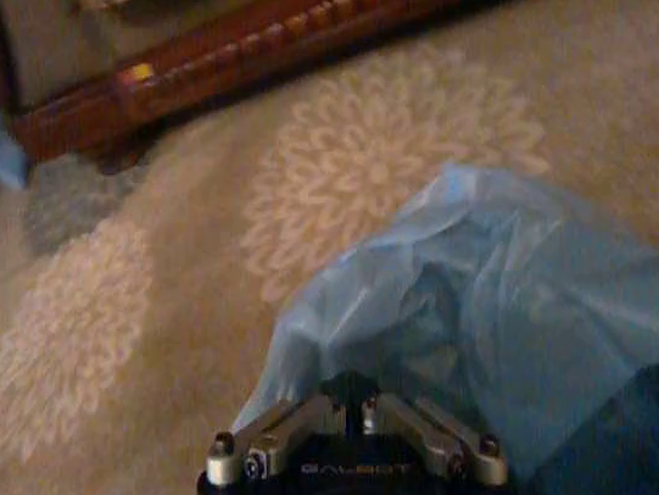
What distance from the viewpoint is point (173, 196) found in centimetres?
73.5

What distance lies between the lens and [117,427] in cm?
54.3

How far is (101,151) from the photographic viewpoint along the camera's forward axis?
2.657 ft

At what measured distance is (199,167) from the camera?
2.461 feet

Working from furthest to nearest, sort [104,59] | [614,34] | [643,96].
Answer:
[104,59], [614,34], [643,96]

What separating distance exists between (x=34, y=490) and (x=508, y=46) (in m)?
0.85

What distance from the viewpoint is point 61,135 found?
0.74 m

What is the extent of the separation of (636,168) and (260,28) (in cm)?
52.9

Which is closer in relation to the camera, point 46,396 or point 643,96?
point 643,96

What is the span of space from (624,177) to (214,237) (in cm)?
56.7

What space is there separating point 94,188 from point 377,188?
628mm

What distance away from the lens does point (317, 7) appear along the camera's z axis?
60.3 cm

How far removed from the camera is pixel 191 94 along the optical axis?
69.4cm

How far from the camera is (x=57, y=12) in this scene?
59.8cm

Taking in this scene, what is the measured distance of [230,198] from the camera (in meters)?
0.68

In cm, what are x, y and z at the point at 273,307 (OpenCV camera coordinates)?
(-7.8, 6.4, 55.1)

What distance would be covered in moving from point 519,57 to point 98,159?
809 millimetres

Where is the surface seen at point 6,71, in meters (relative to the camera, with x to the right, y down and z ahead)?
(-0.547, -0.224, 0.661)

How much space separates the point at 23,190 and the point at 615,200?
1.16 meters

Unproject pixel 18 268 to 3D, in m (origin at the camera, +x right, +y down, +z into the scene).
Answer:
(-0.636, 0.033, 0.792)

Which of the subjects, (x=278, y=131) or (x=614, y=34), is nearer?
(x=614, y=34)

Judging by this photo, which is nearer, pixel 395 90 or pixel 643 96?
pixel 643 96

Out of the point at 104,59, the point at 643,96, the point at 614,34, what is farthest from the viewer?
the point at 104,59
